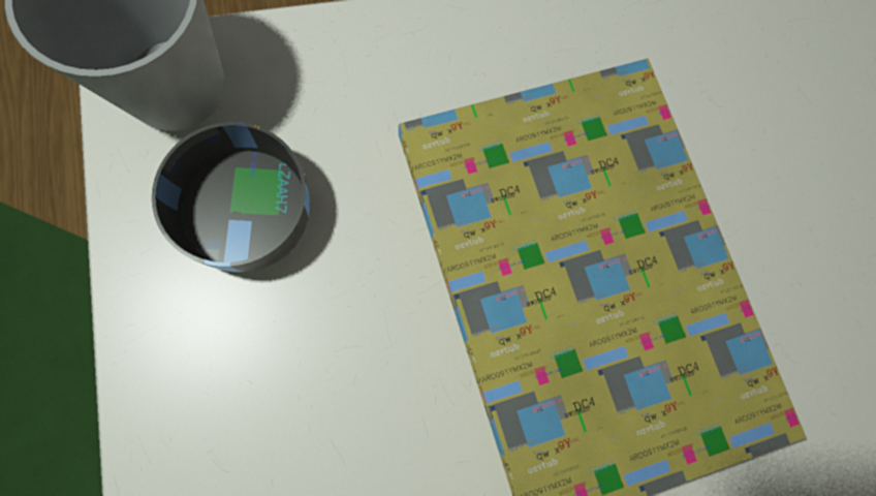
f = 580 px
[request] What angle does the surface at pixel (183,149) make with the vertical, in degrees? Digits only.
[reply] 3
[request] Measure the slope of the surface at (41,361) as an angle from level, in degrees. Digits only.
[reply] 90
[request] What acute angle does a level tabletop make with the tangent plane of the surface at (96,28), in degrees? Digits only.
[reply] 81
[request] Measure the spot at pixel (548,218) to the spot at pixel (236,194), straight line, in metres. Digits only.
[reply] 0.19
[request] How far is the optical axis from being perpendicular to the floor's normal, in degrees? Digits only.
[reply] 77
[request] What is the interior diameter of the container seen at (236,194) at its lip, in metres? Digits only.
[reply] 0.08
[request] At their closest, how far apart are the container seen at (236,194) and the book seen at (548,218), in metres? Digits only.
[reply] 0.06
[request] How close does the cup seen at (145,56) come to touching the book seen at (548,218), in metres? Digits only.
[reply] 0.11
